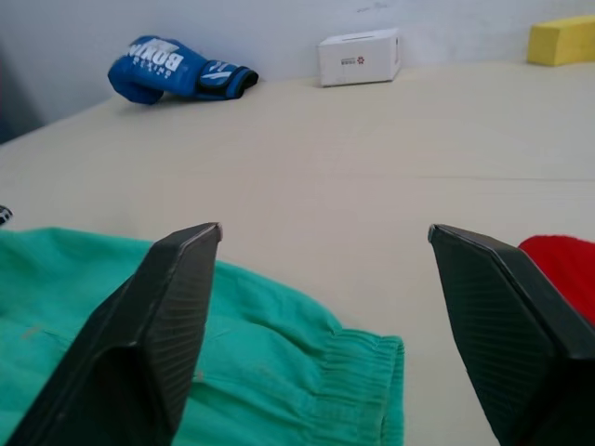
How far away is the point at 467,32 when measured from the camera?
1.949ft

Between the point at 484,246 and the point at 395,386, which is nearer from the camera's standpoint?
the point at 484,246

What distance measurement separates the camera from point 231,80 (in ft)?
2.24

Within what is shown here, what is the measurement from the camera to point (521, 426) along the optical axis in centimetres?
6.3

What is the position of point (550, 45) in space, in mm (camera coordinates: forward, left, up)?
(501, -352, 243)

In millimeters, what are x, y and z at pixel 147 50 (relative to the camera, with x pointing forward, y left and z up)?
(696, 289, 325)

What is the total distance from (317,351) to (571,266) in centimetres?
13.8

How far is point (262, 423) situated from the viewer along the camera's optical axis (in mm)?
156

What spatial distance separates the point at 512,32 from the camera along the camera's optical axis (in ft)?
1.87

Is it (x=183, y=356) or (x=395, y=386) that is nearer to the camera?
(x=183, y=356)

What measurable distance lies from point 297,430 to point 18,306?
220 millimetres

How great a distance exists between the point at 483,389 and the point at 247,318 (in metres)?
0.15

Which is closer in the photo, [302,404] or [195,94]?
[302,404]

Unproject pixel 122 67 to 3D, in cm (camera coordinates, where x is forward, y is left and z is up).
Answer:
(68.0, 33.0, 28.7)

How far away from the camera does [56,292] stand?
25.6 cm

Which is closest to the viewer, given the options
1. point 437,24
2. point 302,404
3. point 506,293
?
point 506,293

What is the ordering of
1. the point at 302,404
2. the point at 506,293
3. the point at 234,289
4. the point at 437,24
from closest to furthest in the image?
the point at 506,293, the point at 302,404, the point at 234,289, the point at 437,24

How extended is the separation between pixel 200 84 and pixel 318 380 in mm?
646

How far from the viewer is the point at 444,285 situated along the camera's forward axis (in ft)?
0.32

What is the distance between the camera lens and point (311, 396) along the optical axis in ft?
0.53

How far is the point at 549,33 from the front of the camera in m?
0.50

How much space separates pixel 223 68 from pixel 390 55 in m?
0.31
